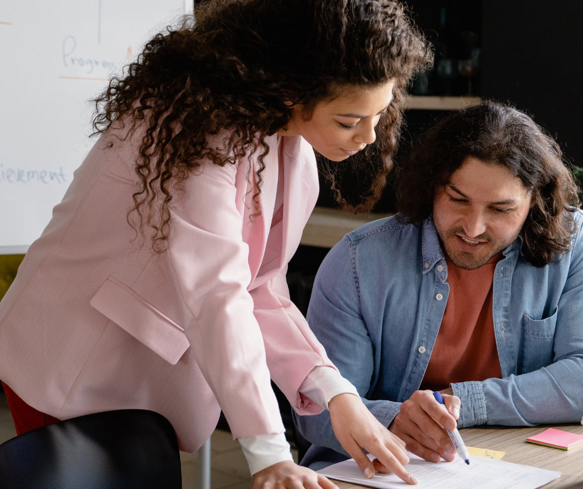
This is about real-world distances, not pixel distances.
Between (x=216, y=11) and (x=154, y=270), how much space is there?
422 mm

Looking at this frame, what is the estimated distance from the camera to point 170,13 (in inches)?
79.7

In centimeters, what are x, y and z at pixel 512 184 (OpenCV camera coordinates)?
(51, -14, 152)

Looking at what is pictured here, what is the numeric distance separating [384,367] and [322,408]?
1.42 ft

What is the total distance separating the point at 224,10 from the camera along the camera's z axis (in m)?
1.04

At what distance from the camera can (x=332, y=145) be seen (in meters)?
1.04

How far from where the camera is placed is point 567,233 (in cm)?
158

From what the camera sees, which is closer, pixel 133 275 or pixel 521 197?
pixel 133 275

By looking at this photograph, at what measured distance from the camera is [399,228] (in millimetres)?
1636

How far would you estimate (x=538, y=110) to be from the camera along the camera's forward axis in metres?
2.34

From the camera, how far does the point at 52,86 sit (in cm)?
178

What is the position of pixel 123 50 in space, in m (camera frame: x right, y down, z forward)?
(-0.49, -0.56, 1.92)

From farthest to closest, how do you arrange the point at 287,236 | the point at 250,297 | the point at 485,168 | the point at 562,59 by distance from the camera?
the point at 562,59 > the point at 485,168 > the point at 287,236 > the point at 250,297

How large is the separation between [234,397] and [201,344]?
9cm

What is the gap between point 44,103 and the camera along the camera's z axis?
5.81ft

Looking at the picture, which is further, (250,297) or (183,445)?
(183,445)

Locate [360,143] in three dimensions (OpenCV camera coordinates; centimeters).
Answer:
(11, -16, 104)

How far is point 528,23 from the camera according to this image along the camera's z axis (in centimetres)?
233

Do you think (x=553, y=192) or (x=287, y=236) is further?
(x=553, y=192)

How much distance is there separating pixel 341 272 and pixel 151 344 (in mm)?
615

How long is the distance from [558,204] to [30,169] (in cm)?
136

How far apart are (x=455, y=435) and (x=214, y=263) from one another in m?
0.51

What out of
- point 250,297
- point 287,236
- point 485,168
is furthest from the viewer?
point 485,168
